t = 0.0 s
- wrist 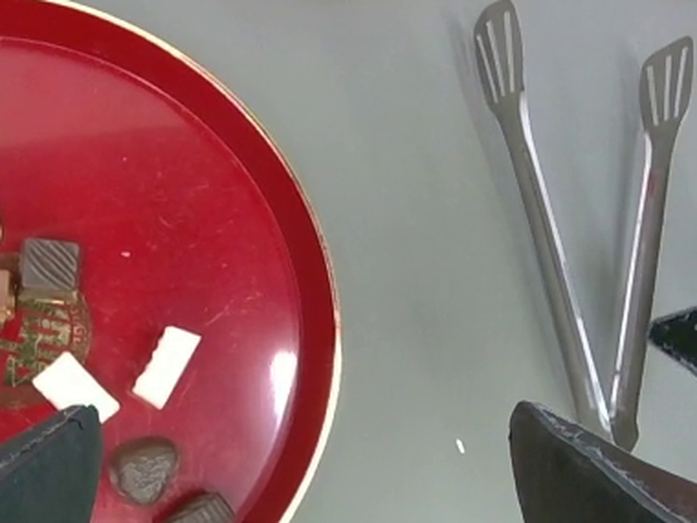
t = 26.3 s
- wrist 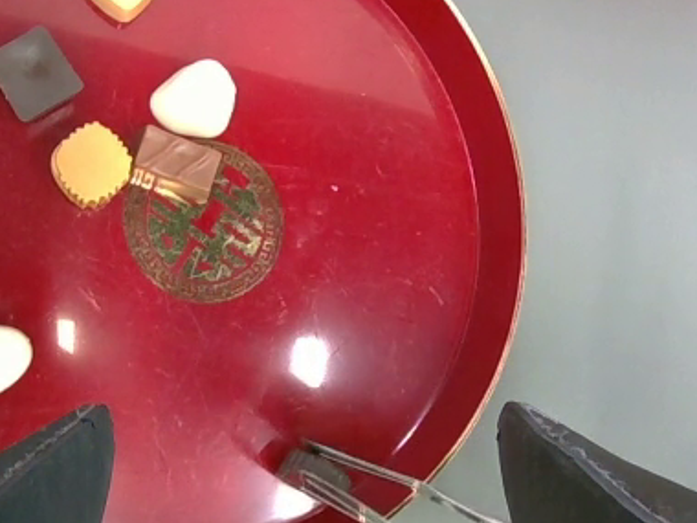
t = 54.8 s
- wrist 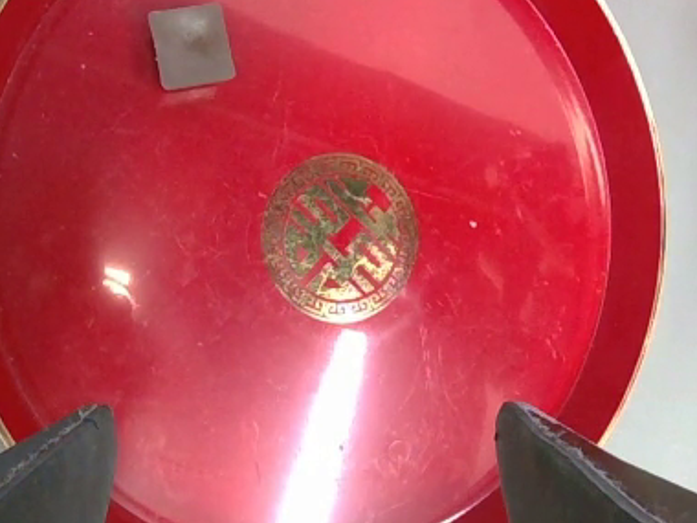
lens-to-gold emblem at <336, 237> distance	0.30 metres
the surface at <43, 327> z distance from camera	0.26 metres
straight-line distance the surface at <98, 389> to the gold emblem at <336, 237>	0.11 metres
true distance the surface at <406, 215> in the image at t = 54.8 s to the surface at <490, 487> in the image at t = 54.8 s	0.13 metres
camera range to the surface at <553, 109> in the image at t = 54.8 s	0.34 metres
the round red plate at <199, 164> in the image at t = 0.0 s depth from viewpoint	0.36 metres
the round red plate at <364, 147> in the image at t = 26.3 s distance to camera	0.34 metres
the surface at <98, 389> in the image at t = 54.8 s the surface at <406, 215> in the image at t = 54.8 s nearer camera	the surface at <98, 389> in the image at t = 54.8 s
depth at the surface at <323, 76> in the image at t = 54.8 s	0.30 metres
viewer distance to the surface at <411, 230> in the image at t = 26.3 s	0.35 metres
